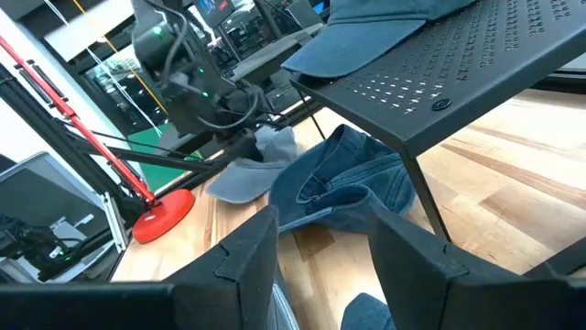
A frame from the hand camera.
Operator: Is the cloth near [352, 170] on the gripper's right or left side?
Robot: right
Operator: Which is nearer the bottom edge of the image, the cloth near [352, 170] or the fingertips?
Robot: the fingertips
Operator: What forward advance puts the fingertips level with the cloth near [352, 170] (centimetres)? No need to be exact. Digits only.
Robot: 27
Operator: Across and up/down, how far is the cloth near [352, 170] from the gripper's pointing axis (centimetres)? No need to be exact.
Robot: right 6; down 9
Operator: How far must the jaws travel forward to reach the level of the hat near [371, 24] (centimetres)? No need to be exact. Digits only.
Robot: 23
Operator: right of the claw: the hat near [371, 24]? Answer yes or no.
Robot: yes
